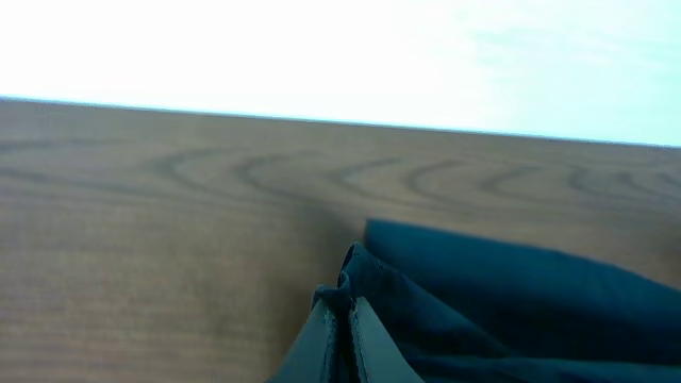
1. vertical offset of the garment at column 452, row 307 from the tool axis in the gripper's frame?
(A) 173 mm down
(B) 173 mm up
A
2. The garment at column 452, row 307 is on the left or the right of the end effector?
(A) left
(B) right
B
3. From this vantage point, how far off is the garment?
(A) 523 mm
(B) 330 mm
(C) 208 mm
B
